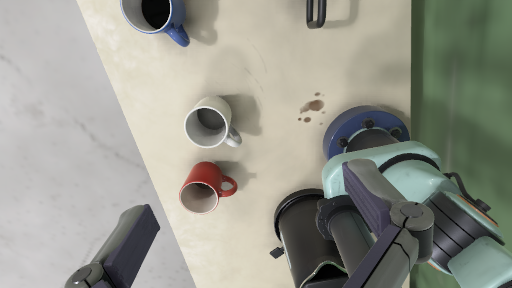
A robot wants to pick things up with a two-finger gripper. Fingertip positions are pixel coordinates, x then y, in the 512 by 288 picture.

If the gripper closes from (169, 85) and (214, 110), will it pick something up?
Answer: No

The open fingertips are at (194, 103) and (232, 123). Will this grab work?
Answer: Yes

